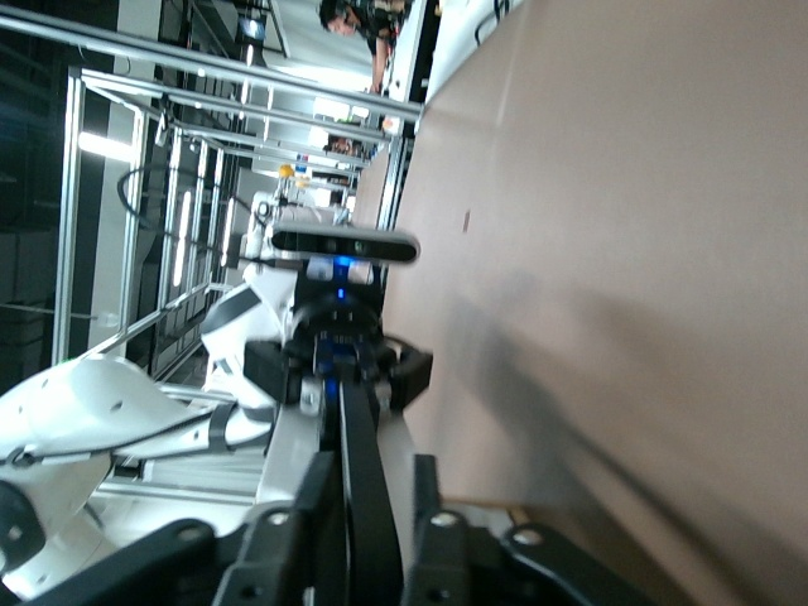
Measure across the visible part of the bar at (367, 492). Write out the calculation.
True size: about 1.2 cm
Edge pixels: (345, 494), (388, 491)
Size in pixels = sqrt((388 - 345)^2 + (494 - 491)^2) = 43 px
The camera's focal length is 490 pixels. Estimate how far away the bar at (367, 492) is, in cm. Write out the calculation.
Distance = focal length * true size / size in pixels = 490 * 1.2 / 43 = 13.7 cm
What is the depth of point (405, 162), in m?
1.748
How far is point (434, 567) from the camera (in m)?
0.094
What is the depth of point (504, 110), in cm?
58.6
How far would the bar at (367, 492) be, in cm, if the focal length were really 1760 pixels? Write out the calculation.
Distance = focal length * true size / size in pixels = 1760 * 1.2 / 43 = 49.1 cm
